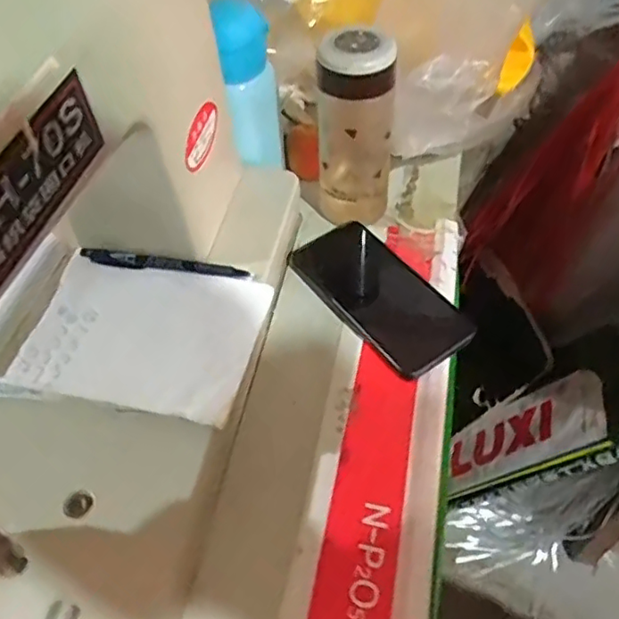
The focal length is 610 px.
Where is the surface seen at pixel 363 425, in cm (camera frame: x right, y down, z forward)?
(4.0, 8.7, 46.0)

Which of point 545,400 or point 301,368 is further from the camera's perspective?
point 545,400

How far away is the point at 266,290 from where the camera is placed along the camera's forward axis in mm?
483

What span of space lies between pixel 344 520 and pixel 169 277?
0.224 meters

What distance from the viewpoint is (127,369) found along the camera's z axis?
1.413 feet

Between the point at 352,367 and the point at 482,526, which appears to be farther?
the point at 482,526

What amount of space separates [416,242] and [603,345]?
0.491m

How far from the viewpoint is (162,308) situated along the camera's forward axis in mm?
467

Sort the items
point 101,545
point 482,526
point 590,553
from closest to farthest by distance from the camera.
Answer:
point 101,545 → point 590,553 → point 482,526

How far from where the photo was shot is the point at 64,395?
41.9cm

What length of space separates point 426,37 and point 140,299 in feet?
1.134

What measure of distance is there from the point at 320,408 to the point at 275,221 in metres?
0.180

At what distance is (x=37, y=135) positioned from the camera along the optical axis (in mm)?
283

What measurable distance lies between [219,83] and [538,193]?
2.045 ft

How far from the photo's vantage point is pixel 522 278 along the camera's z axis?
3.297 ft

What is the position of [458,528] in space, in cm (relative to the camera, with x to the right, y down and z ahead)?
(26.4, 38.8, 108.8)

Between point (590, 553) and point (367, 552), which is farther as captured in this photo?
point (590, 553)

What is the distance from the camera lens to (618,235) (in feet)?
2.465

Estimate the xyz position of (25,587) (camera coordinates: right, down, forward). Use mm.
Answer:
(-162, 159, 351)

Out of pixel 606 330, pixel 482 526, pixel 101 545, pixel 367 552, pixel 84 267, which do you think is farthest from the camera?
pixel 482 526

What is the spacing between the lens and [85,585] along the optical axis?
35.0 cm

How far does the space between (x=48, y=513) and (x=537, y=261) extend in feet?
2.608

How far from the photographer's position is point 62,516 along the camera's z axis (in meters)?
0.377
